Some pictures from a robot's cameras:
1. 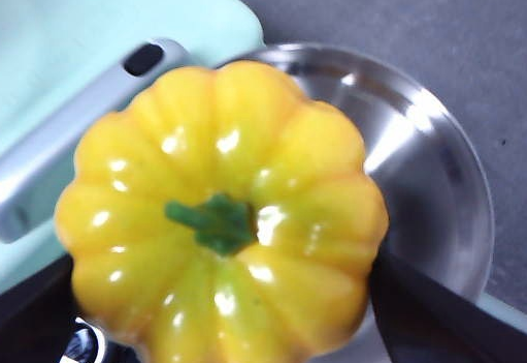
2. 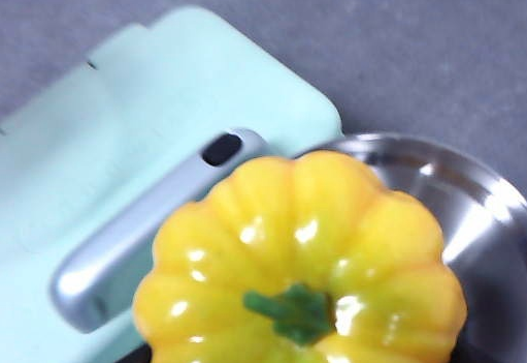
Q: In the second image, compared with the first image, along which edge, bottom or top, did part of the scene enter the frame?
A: top
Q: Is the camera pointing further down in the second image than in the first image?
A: no
